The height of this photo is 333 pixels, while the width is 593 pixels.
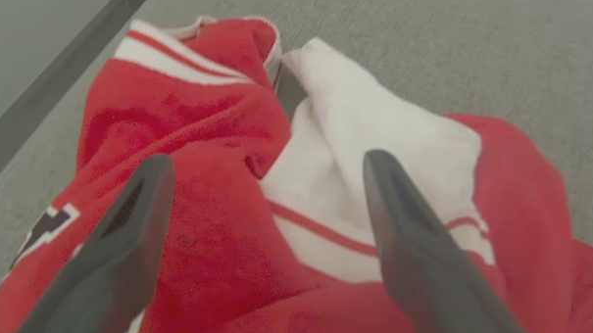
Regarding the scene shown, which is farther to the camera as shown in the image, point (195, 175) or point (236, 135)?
point (236, 135)

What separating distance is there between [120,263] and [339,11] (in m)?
0.251

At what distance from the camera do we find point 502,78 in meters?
0.268

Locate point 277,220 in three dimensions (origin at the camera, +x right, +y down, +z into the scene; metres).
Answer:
(-0.006, 0.017, 0.151)

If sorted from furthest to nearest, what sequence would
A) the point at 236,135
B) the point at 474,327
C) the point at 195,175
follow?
1. the point at 236,135
2. the point at 195,175
3. the point at 474,327

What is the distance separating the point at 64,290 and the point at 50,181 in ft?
0.605

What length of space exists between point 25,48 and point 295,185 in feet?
1.607

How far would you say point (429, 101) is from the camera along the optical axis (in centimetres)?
25.6

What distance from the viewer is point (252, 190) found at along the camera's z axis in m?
0.150

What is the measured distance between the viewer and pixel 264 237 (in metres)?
0.139

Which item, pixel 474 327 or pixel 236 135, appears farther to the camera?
pixel 236 135

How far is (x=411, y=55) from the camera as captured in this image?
274mm

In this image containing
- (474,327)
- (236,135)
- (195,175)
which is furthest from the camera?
(236,135)

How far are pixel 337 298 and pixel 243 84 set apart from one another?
3.69 inches

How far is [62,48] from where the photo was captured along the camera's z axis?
57.2 centimetres

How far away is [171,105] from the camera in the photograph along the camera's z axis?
17.9 cm

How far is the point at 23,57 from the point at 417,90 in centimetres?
46.7

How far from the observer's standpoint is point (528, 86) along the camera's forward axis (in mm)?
266

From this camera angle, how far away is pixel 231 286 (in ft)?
0.436

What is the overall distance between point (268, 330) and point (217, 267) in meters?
0.022

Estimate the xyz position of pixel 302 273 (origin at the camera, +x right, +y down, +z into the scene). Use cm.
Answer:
(0.1, 3.0, 13.7)

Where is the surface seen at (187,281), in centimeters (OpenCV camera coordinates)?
(-3.0, 3.1, 13.2)
